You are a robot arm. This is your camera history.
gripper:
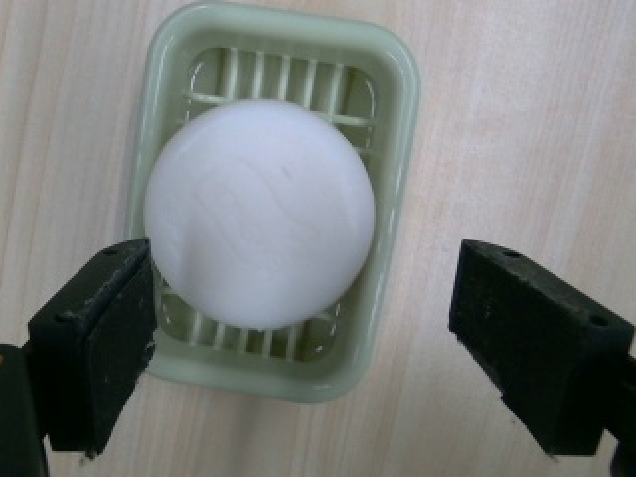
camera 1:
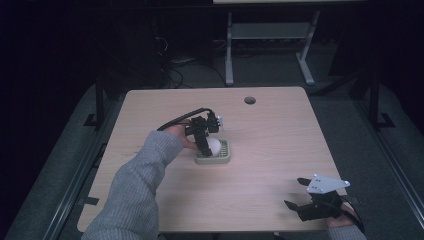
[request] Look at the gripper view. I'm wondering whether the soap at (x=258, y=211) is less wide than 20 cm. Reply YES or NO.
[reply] YES
